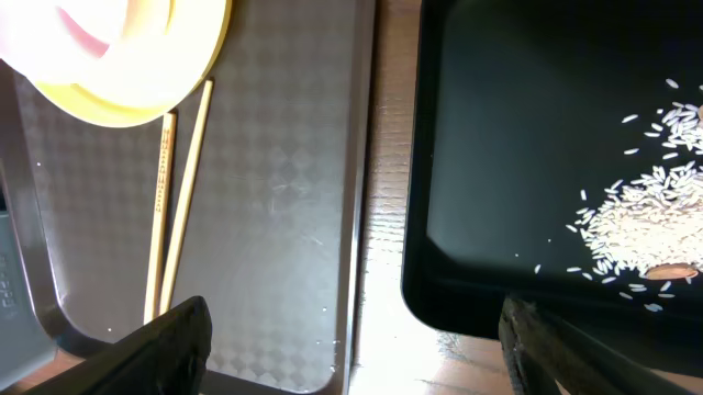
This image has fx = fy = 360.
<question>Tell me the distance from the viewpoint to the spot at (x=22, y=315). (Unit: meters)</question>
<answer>~0.32 meters</answer>
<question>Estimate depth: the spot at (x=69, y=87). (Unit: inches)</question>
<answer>~10 inches</answer>
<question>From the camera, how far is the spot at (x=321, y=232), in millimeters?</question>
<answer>~242 millimeters</answer>
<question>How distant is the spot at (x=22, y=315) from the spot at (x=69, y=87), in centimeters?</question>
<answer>~22 centimeters</answer>
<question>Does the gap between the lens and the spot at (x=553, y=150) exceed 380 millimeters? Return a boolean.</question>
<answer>False</answer>
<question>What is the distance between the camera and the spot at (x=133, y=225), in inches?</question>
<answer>~11 inches</answer>
